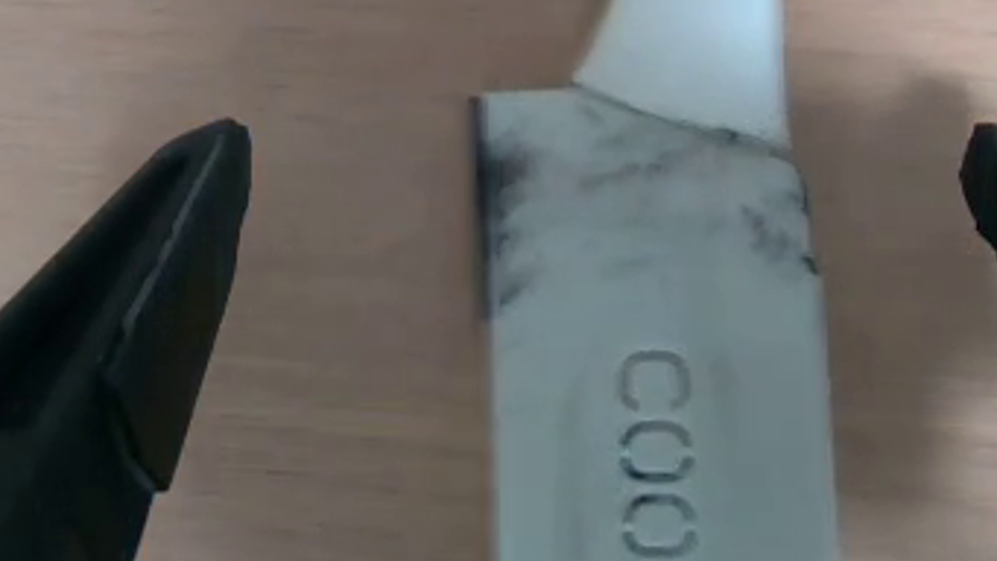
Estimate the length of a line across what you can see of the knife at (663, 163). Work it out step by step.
True size ≈ 4.5 cm
Edge pixels: (477, 172), (789, 158)
Size in pixels = √((789 - 477)² + (172 - 158)²) = 312 px
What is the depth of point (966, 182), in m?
0.14
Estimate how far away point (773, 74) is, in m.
0.14
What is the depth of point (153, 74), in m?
0.15
